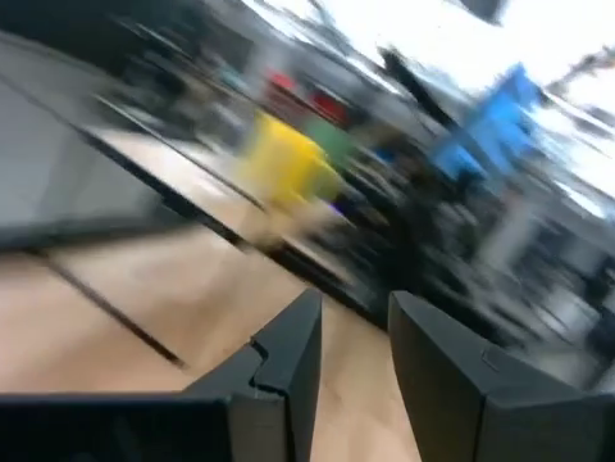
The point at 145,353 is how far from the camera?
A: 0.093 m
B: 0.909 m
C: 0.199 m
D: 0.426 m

D: 0.426 m

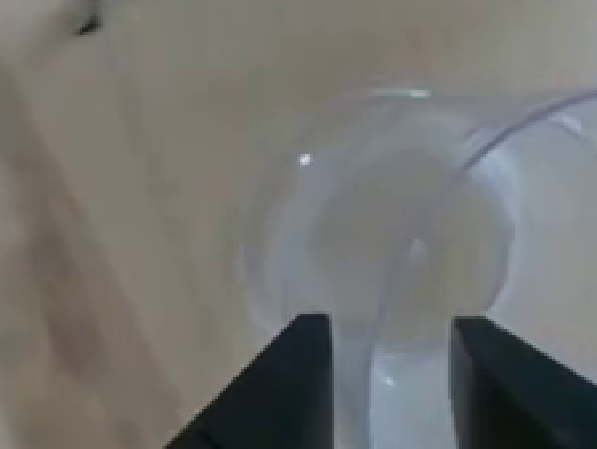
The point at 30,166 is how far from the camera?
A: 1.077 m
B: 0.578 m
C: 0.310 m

C: 0.310 m

